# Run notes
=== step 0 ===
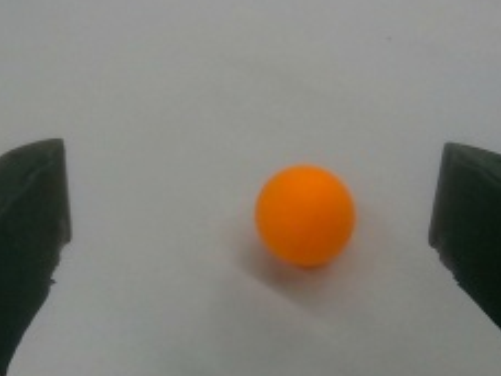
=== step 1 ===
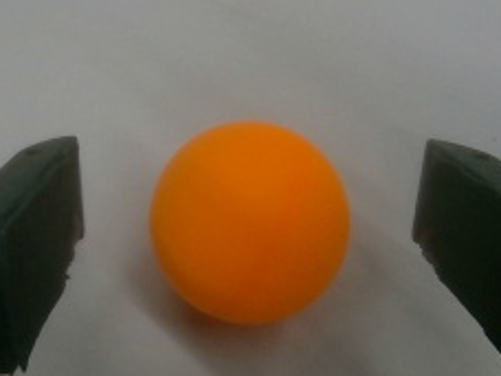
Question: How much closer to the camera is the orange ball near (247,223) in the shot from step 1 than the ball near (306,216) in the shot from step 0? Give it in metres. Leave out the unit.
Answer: 0.093

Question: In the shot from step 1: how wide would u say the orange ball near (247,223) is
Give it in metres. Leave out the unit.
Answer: 0.040

